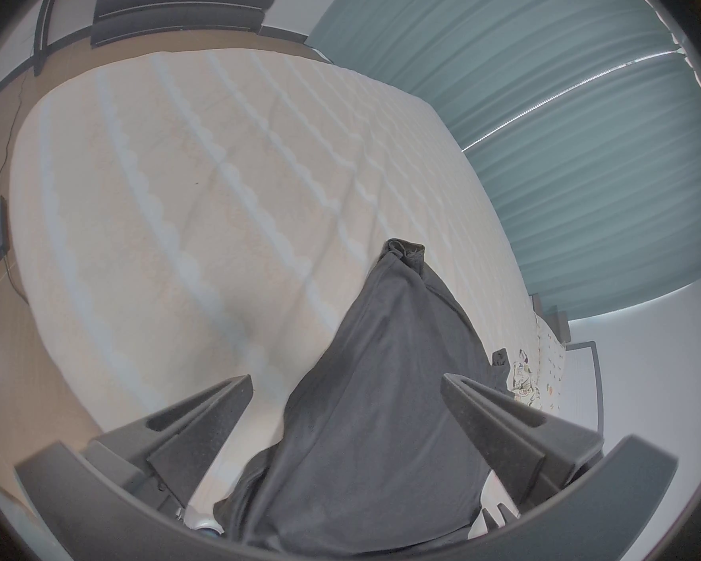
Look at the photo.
### Depth order question: does the point at (297, 243) come after the point at (379, 103) going away from the camera? Yes or no?
no

### How far off is the point at (299, 401) from whoever took this picture, in centimetres?
about 14.8cm

### Let me know whether the point at (430, 95) is farther from the camera than 200cm. Yes or no?
no

### farther from camera: the point at (335, 232) than the point at (272, 409)? Yes or no?
yes

